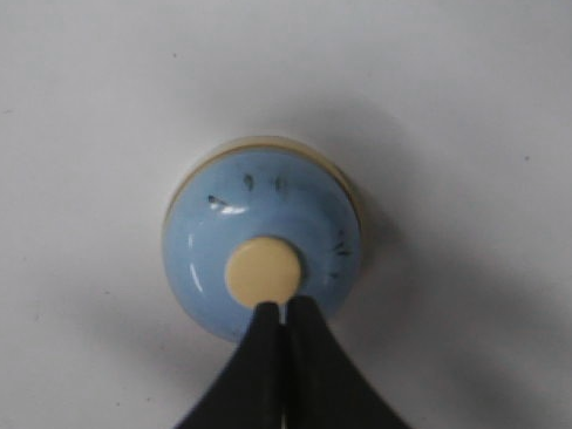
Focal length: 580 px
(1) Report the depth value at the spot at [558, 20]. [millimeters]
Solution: ~180 millimeters
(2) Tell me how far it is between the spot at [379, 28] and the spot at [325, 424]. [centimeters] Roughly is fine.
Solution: ~14 centimeters
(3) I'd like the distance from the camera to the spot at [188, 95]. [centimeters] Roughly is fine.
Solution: ~18 centimeters
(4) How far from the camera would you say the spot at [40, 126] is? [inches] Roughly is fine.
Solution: ~7 inches
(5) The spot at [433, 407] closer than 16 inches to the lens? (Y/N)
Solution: Y
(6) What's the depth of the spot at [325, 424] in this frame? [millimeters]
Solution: ~74 millimeters
